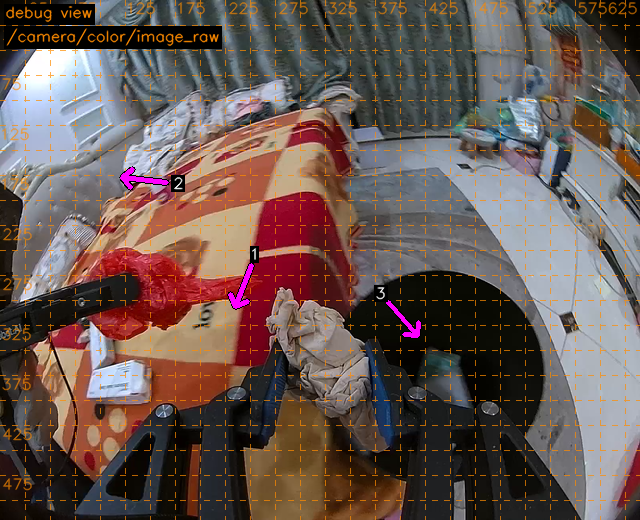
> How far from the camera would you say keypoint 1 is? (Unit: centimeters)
25
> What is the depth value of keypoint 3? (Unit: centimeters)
31
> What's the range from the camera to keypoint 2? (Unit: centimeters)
123
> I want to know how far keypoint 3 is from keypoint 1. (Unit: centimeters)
23
